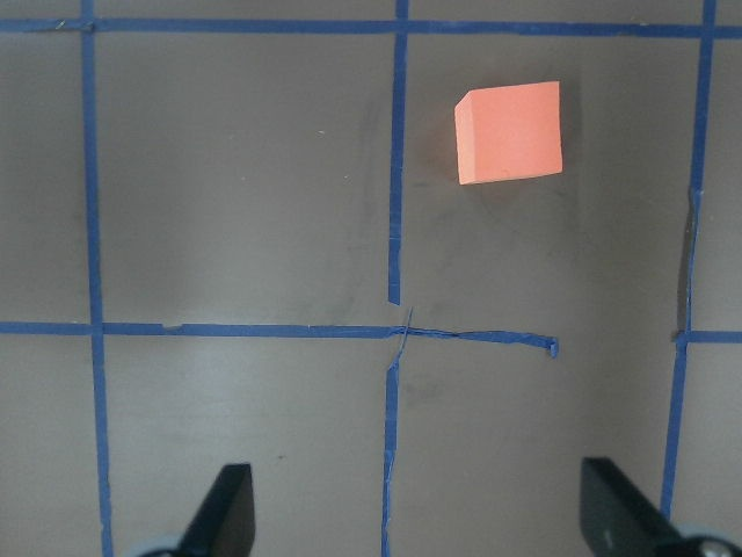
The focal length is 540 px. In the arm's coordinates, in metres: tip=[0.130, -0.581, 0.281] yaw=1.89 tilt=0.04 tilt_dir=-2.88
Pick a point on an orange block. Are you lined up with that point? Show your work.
Orange block: at (508, 138)
Going straight down, the gripper lands at: (390, 329)
Error right in the image ~ 0.081 m
Error up in the image ~ 0.139 m
Image right, in the arm's axes = (cos(yaw), sin(yaw)) = (cos(1.89), sin(1.89)) = (-0.314, 0.949)
Image up, in the arm's axes = (-sin(yaw), cos(yaw)) = (-0.949, -0.314)
Move = error right * image right + error up * image up = 0.081 * (-0.314, 0.949) + 0.139 * (-0.949, -0.314) = (-0.157, 0.033) m
New position = tip + move = (0.130, -0.581) + (-0.157, 0.033) = (-0.027, -0.548) m
Distance to move = sqrt((-0.157)**2 + 0.033**2) = 0.160 m
Lined up (within 0.02 m)? 0.160 >= 0.02, so no
